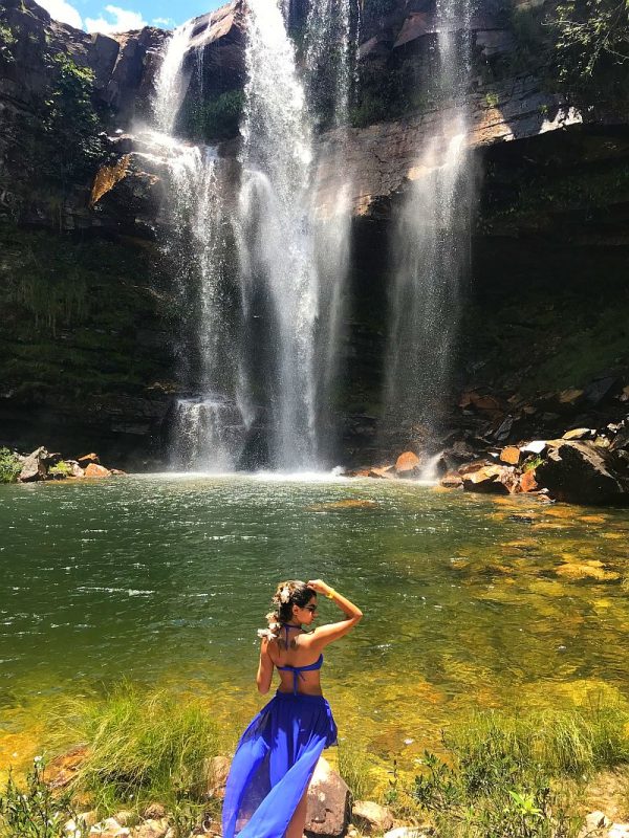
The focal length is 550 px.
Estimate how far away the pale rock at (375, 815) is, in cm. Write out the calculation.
Endpoints: (351, 808), (393, 825)
Real size ≈ 26.3 cm
Size in the image = √((393 - 351)² + (825 - 808)²) = 45 px
Distance = focal length · real size / size in the image = 550 · 26.3 / 45 = 321.4 cm
